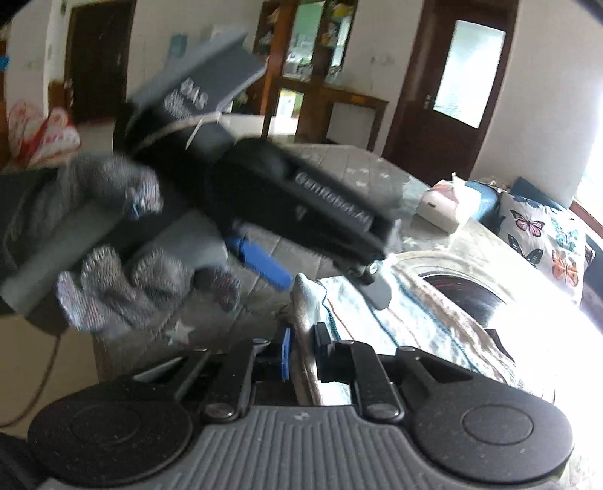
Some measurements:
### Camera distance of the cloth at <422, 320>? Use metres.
0.246

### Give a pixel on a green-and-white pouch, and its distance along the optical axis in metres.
Not in the image

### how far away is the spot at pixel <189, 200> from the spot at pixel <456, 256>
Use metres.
0.403

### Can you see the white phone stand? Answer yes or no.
No

